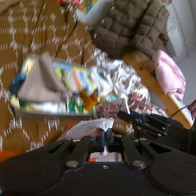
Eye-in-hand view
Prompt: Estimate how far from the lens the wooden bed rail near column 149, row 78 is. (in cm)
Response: 61.3 cm

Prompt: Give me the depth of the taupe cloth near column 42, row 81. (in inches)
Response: 9.4 in

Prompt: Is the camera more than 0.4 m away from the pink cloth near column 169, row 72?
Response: Yes

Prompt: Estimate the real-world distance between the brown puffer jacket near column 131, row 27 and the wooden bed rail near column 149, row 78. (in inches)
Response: 16.1 in

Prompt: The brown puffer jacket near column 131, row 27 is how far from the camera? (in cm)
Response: 67.4 cm

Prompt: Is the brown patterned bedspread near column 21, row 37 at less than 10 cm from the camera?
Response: No

